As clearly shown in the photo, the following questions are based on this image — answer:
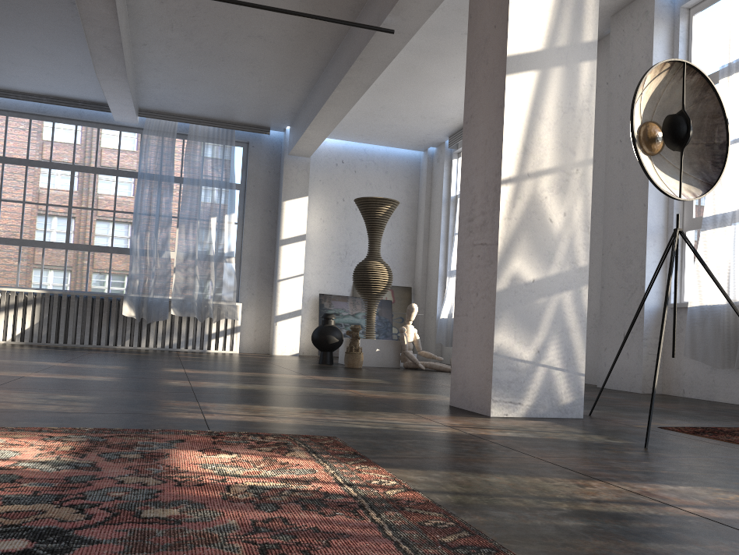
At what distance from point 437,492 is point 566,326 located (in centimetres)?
232

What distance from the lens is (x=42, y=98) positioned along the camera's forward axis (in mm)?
11253

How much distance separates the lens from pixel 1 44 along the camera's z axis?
928 cm

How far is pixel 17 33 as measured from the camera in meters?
8.89

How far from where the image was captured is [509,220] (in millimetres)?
3840

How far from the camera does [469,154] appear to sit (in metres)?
4.29

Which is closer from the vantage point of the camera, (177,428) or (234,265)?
(177,428)

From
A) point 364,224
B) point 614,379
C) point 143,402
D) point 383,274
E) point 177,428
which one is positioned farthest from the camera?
point 364,224

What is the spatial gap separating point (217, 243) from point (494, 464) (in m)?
10.2

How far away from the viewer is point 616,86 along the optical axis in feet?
23.8

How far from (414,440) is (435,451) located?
0.81 ft

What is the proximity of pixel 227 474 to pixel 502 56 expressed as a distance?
299 centimetres

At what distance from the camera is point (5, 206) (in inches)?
442

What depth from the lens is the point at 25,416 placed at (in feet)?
9.35

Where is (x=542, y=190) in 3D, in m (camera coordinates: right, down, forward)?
(0.98, -0.49, 3.91)

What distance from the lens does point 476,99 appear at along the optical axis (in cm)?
425

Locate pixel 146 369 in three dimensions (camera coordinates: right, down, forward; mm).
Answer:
(-1994, 829, 6209)

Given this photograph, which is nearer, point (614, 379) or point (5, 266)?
point (614, 379)

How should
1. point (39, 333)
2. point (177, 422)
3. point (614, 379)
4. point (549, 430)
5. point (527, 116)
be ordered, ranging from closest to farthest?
point (177, 422) → point (549, 430) → point (527, 116) → point (614, 379) → point (39, 333)

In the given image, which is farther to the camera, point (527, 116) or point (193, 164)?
point (193, 164)

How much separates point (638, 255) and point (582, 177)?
9.93ft

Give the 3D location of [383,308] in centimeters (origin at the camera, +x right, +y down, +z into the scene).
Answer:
(26, 57, 1282)

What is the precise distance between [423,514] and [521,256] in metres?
2.49
